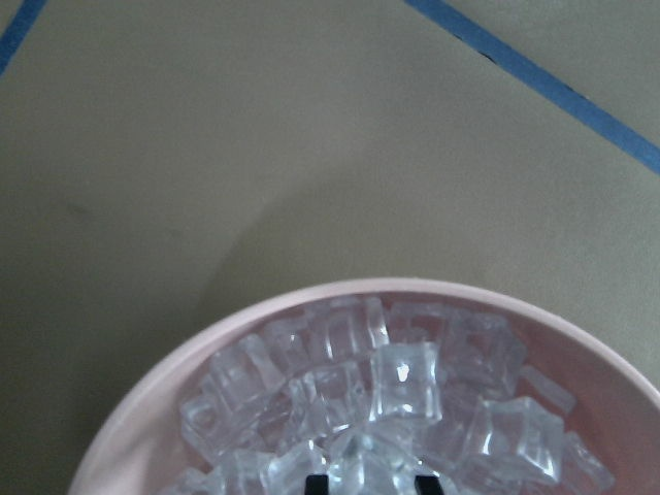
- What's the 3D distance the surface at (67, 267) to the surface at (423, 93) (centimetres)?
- Looks like 19.0 centimetres.
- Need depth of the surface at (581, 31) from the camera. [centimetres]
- Somewhere near 22.1 centimetres.
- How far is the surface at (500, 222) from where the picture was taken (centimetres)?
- About 22.6 centimetres from the camera.
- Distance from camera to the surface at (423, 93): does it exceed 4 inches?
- yes
